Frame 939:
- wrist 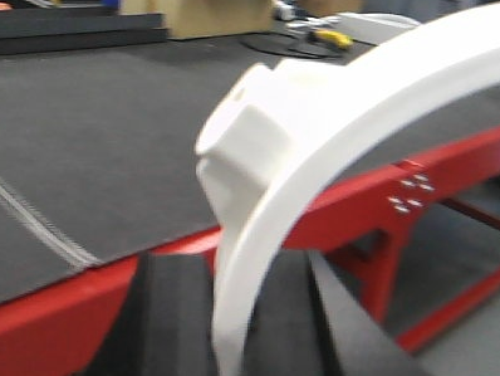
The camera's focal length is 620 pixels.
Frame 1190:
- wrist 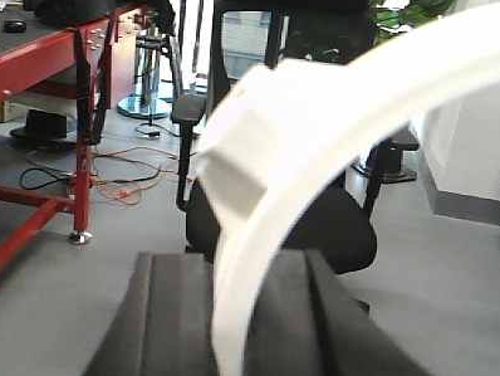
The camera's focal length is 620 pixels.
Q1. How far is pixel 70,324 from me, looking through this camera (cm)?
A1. 179.6 centimeters

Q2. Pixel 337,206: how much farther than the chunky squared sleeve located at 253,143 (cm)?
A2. 168.0 centimeters

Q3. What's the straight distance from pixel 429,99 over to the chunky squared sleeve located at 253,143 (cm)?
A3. 2.4 centimeters

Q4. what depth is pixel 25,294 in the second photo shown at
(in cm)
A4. 189.3 centimeters

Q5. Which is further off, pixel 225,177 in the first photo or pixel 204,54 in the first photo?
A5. pixel 204,54 in the first photo

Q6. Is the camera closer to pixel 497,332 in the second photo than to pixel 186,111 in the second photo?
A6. no

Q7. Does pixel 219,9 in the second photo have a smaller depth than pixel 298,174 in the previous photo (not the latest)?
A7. no

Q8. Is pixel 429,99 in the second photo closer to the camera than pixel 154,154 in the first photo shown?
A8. yes

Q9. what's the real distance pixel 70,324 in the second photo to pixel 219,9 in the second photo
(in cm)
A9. 98.8 centimeters

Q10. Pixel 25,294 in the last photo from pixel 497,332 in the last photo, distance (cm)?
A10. 142.2 centimeters

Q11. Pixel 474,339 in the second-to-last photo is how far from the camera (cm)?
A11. 195.7 centimeters

